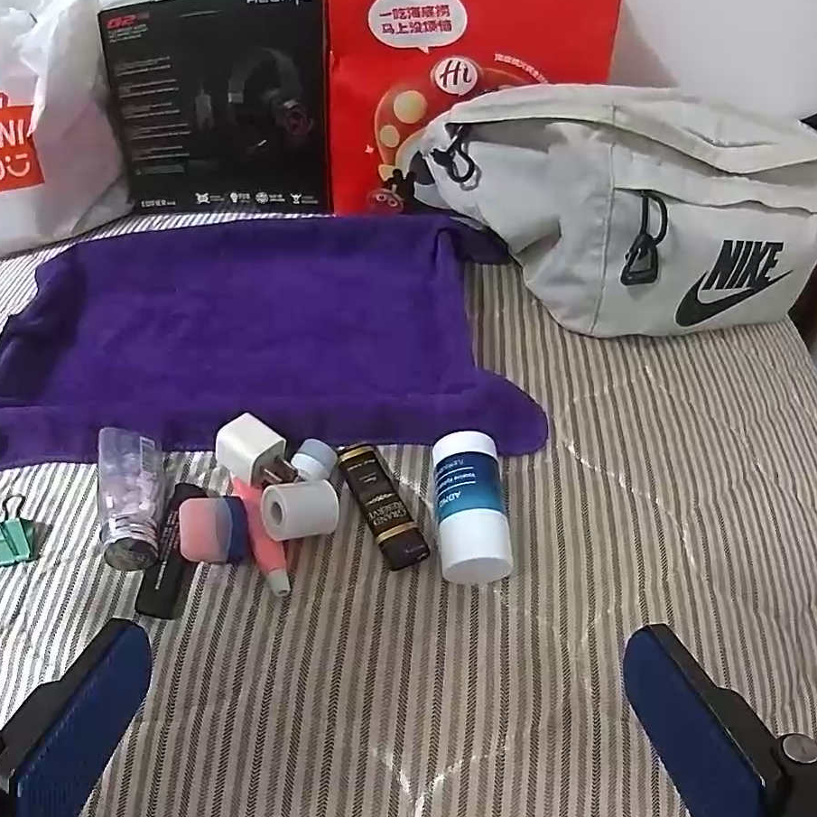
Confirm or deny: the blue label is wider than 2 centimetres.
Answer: Yes
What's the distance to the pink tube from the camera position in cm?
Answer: About 27.8 centimetres.
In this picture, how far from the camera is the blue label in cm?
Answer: I'd estimate 28.0 centimetres.
